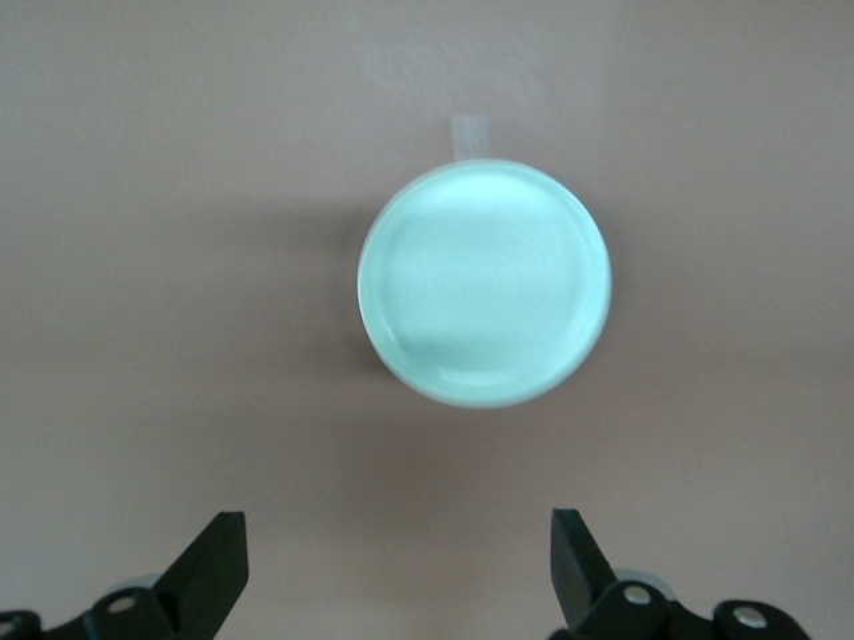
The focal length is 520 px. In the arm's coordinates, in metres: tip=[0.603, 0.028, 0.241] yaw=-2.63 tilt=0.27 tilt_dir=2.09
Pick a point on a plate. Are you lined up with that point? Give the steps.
Plate: pixel (485, 267)
Going straight down, the gripper lands at: (416, 291)
Error right in the picture ≈ 0.053 m
Error up in the picture ≈ 0.017 m
Picture right, in the arm's axes = (cos(yaw), sin(yaw)) = (cos(-2.63), sin(-2.63)) = (-0.872, -0.490)
Picture up, in the arm's axes = (-sin(yaw), cos(yaw)) = (0.490, -0.872)
Move = error right * picture right + error up * picture up = 0.053 * (-0.872, -0.490) + 0.017 * (0.490, -0.872) = (-0.038, -0.041) m
Target = tip + move = (0.603, 0.028) + (-0.038, -0.041) = (0.565, -0.013) m
Distance to move = sqrt((-0.038)^2 + (-0.041)^2) = 0.056 m
Lined up (within 0.02 m)? 0.056 >= 0.02, so no
